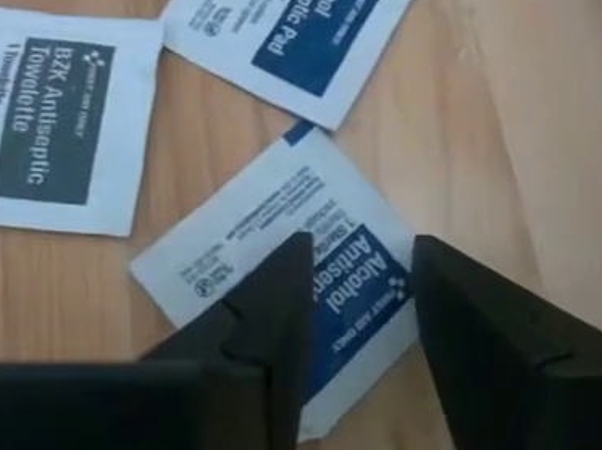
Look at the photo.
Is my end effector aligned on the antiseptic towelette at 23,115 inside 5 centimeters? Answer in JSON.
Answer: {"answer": false}
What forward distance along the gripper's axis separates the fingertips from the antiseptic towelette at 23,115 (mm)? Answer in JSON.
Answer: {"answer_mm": 16}
